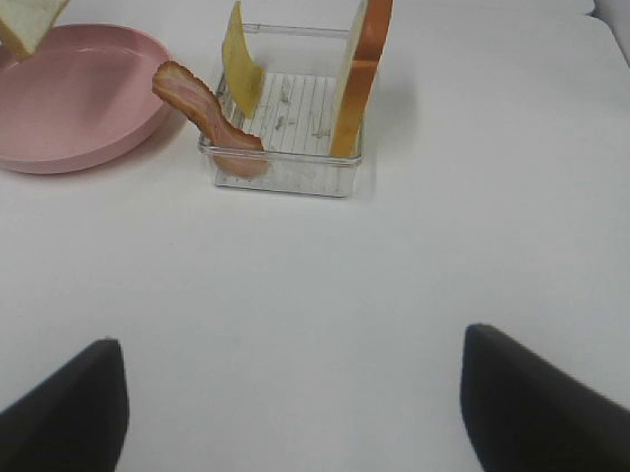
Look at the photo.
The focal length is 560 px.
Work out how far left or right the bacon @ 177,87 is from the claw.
7.8cm to the left

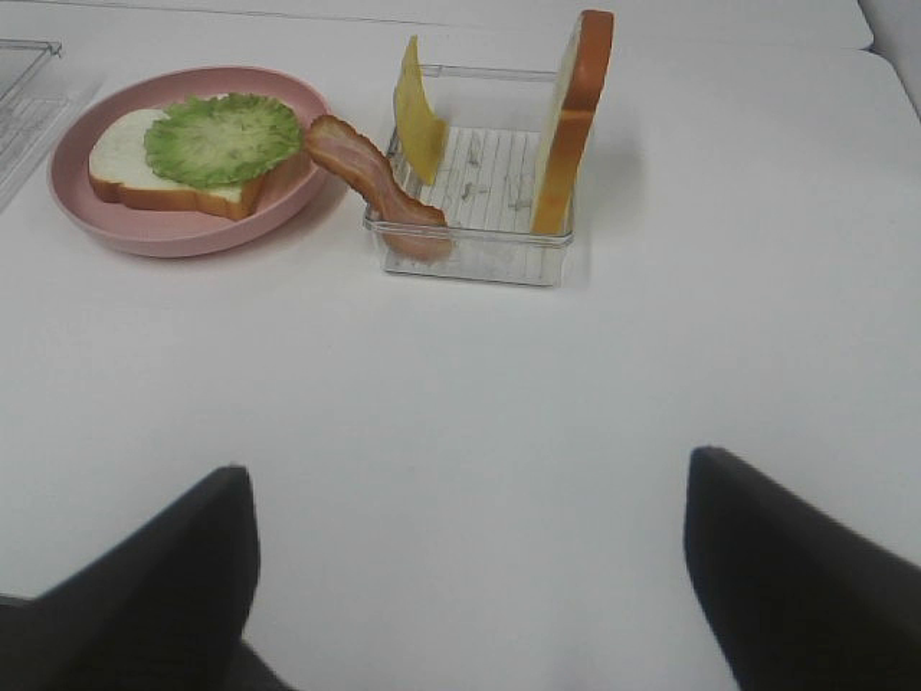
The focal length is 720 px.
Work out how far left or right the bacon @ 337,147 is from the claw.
6.9cm to the left

